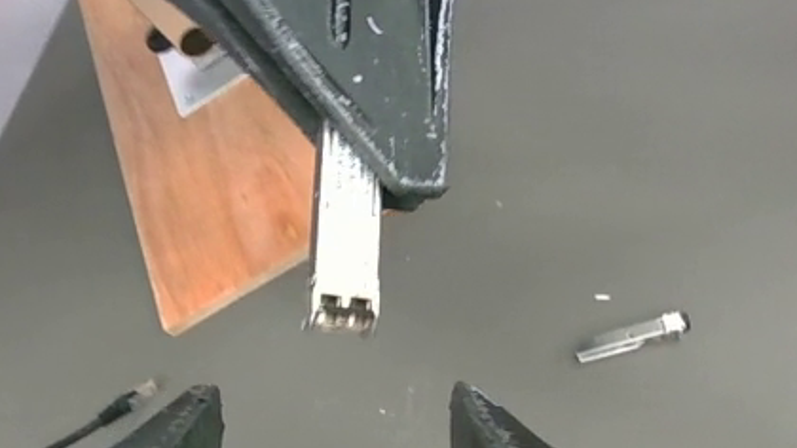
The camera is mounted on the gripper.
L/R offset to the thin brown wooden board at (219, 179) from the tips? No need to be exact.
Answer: Approximately 9 cm to the left.
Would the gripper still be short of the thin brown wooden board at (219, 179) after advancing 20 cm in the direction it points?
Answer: yes
